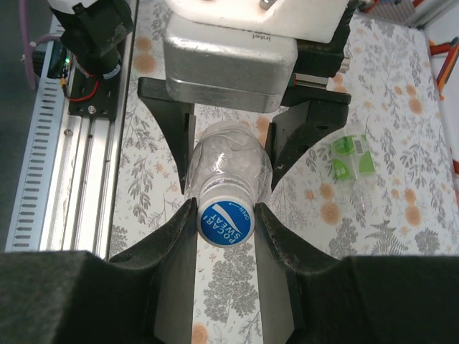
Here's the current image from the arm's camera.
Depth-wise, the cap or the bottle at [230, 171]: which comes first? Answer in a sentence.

Of the bottle at [230, 171] and the cap, the one nearer the lens is the cap.

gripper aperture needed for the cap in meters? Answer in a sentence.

Side to side, the width of the cap is about 0.027 meters.

